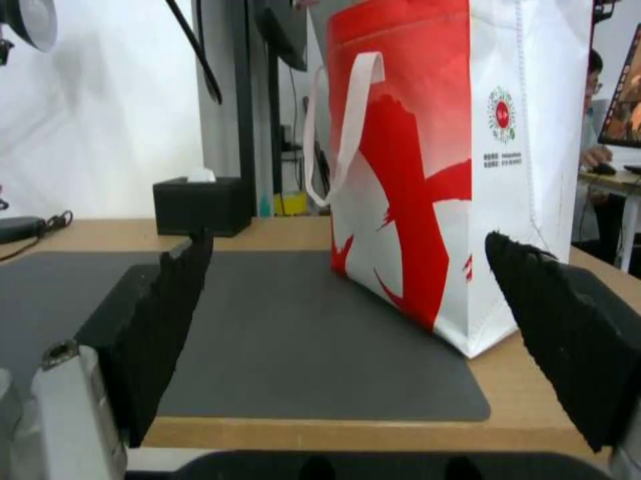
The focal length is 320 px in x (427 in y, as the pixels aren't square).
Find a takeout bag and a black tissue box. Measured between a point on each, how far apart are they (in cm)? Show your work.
Takeout bag: at (457, 94), depth ~ 32.0 cm
Black tissue box: at (217, 205), depth ~ 74.3 cm
Offset across the image ~ 38.0 cm
Depth offset = 74.3 - 32.0 = 42.3 cm
Straight-line distance = sqrt(offset across the image**2 + depth offset**2) = sqrt(38.0**2 + 42.3**2) = 56.9 cm
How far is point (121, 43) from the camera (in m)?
0.875
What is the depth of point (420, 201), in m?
0.350
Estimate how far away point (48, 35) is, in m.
0.746
